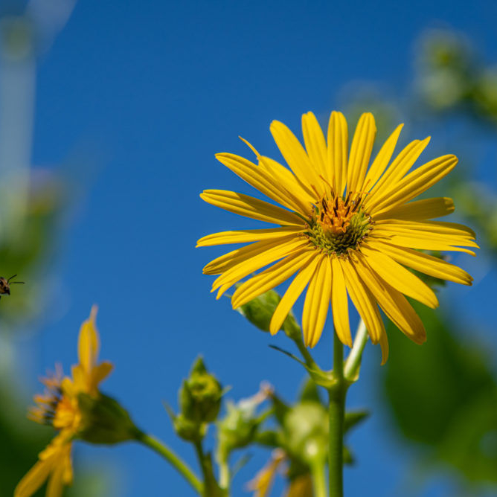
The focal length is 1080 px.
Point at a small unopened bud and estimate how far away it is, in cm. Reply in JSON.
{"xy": [239, 423], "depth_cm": 26.4}
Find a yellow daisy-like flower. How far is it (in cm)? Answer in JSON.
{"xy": [341, 228], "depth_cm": 25.0}
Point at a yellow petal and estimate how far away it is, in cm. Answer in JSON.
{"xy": [251, 207], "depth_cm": 24.3}
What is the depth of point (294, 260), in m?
0.244
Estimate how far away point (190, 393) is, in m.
0.256
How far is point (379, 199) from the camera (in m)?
0.249
